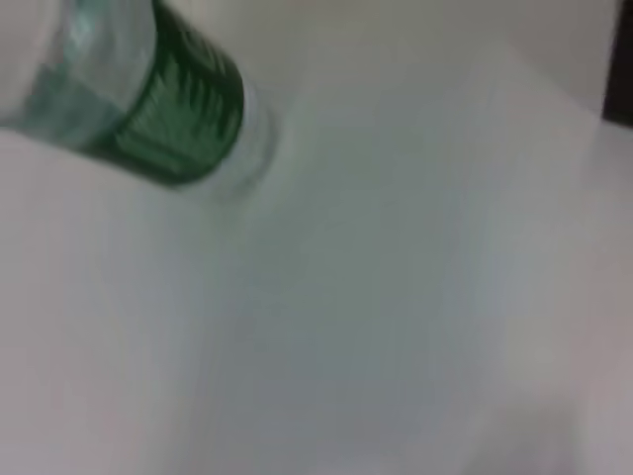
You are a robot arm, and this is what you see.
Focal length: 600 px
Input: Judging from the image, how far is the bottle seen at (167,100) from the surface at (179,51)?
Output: 1.6 centimeters.
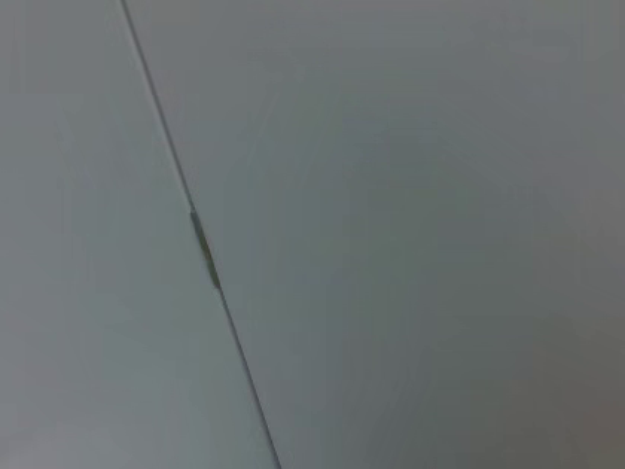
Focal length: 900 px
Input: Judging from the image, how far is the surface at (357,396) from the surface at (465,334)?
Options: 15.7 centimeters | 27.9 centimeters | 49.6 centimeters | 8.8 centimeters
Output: 8.8 centimeters
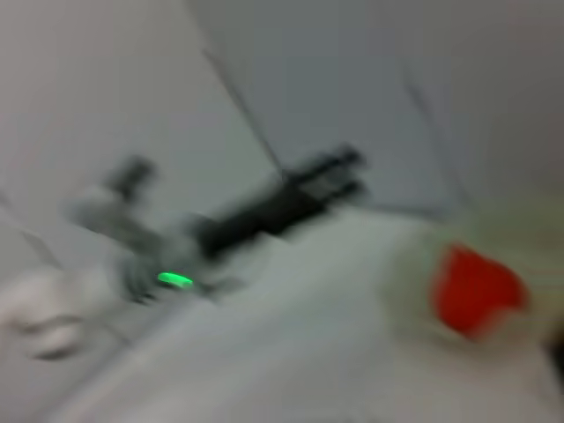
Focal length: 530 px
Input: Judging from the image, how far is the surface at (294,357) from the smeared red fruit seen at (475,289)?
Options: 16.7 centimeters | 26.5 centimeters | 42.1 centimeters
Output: 26.5 centimeters
